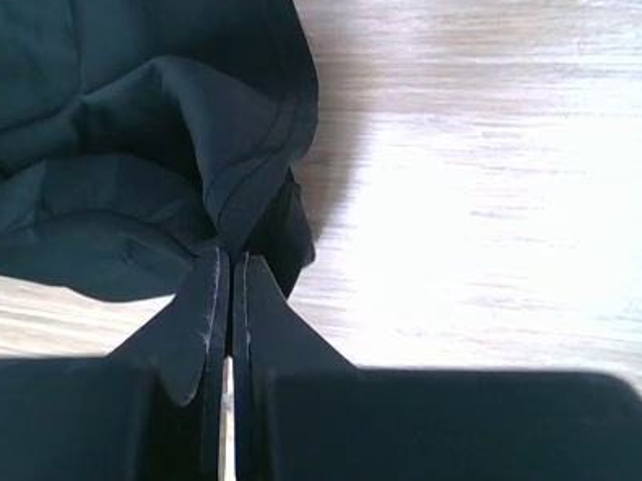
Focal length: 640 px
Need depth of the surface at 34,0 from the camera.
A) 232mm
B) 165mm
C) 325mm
C) 325mm
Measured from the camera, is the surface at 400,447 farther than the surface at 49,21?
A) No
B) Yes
A) No
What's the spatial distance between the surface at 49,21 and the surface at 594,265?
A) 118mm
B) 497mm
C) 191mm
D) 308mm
D) 308mm
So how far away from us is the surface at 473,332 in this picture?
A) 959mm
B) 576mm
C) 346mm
C) 346mm
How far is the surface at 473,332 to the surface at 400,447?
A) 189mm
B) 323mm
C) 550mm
B) 323mm
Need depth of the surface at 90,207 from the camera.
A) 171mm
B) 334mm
B) 334mm
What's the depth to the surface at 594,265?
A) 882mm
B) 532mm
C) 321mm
C) 321mm
